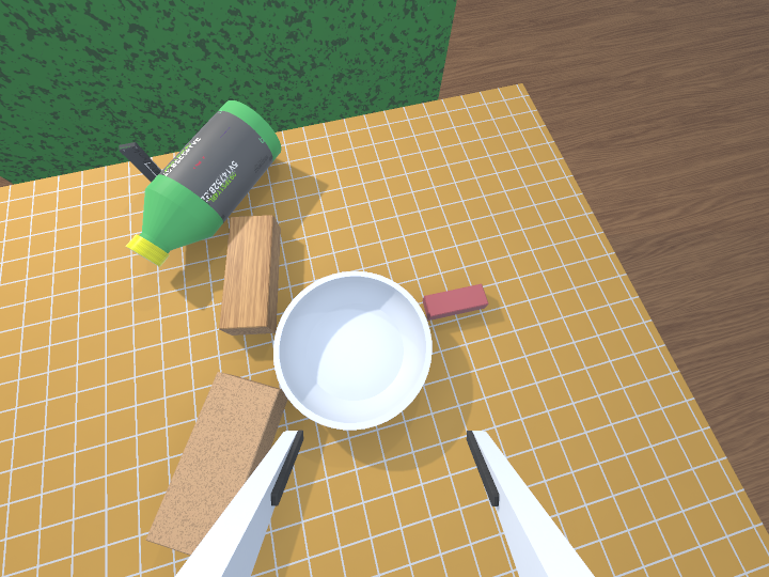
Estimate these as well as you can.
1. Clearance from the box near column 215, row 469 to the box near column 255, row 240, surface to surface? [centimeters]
4
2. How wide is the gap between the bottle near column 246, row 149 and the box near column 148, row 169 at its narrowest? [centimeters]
3
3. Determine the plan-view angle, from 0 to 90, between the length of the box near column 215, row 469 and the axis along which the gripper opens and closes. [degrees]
75
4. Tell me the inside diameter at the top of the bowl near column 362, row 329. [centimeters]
12
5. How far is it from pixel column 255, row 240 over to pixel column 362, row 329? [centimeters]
13
